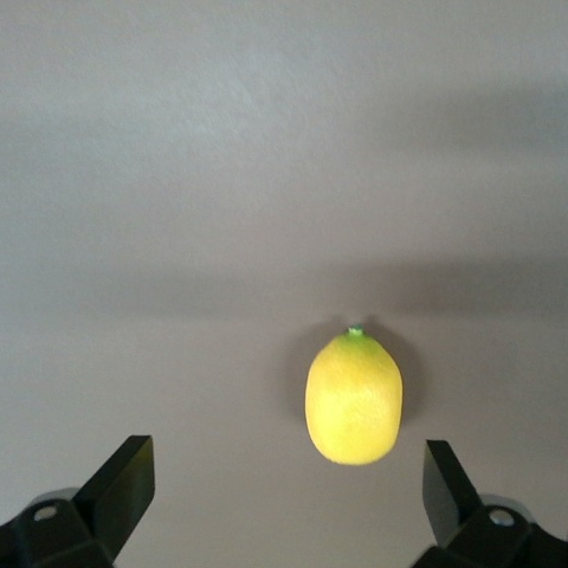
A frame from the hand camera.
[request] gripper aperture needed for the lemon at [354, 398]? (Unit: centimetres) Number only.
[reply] 6.1
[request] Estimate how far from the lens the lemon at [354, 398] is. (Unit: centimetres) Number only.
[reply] 27.4
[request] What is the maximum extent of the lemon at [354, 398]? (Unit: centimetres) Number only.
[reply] 8.6
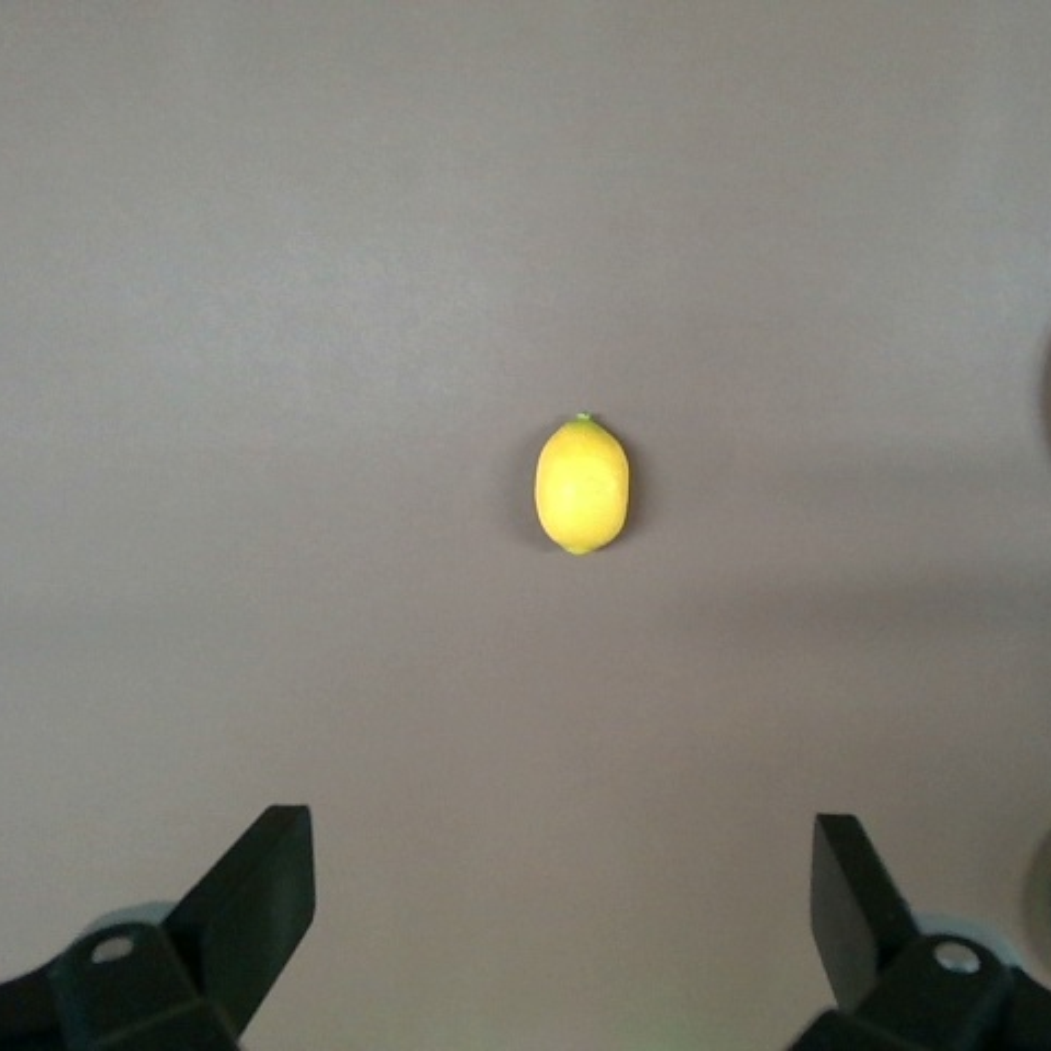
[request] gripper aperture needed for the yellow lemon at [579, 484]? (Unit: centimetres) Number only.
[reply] 6.4
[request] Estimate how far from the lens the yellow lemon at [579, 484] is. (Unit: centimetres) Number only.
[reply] 54.3
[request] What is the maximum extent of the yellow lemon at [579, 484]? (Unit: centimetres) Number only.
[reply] 9.3
